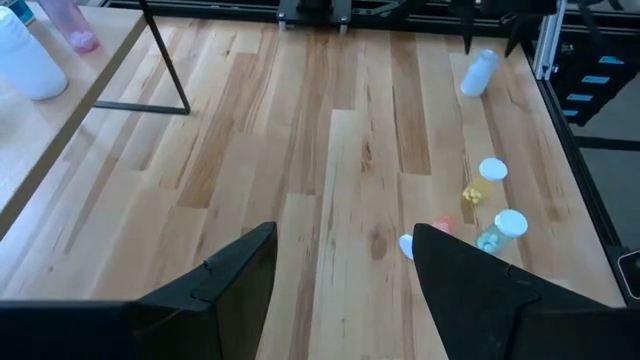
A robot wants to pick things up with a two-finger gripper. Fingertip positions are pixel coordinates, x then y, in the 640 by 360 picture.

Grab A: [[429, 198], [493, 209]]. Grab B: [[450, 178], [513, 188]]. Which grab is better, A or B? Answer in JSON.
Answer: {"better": "B", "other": "misses"}

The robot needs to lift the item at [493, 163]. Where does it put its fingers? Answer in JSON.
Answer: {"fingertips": [[460, 173], [504, 191]]}

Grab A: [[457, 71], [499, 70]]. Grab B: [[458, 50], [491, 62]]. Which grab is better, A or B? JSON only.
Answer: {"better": "A", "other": "misses"}

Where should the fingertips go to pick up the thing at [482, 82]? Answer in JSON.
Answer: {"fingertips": [[462, 67], [497, 80]]}

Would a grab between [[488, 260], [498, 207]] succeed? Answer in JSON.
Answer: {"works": true}

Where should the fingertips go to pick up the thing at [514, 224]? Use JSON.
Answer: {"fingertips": [[480, 215], [518, 252]]}

